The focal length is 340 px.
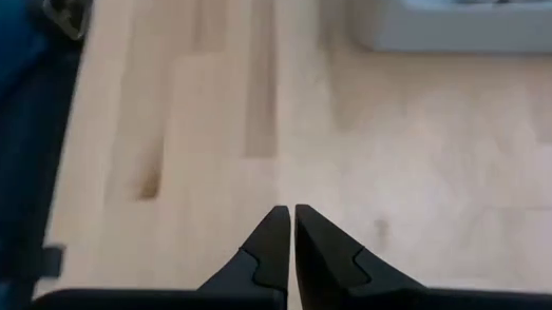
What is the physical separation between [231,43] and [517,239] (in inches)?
10.33

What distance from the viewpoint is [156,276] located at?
0.243m

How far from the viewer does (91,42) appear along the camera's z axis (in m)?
0.318

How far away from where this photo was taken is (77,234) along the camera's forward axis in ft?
0.844

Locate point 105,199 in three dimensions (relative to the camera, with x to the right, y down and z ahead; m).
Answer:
(-0.137, 0.036, 0.265)

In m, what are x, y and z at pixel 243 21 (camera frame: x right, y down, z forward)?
(-0.030, -0.121, 0.310)

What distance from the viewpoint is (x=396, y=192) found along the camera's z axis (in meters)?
0.249

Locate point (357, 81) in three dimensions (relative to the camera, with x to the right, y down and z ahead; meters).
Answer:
(0.065, -0.059, 0.280)

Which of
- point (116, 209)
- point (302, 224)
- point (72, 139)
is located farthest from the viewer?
point (72, 139)

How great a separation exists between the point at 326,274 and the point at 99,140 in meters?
0.272

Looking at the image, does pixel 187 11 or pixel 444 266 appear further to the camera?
pixel 187 11

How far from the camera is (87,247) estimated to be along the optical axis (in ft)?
0.832

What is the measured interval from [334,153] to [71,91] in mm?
241

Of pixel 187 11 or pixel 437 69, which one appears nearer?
pixel 437 69

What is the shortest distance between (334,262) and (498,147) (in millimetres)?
239

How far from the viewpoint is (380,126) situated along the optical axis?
266 millimetres

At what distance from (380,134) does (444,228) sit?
7.9 cm

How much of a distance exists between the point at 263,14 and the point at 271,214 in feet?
0.855

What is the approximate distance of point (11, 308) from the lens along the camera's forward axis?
24.1cm

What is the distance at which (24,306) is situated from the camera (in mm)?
241

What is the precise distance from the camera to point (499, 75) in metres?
0.272

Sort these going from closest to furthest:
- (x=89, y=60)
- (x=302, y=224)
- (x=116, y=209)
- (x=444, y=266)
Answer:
(x=302, y=224), (x=444, y=266), (x=116, y=209), (x=89, y=60)

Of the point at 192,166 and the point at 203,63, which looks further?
the point at 203,63
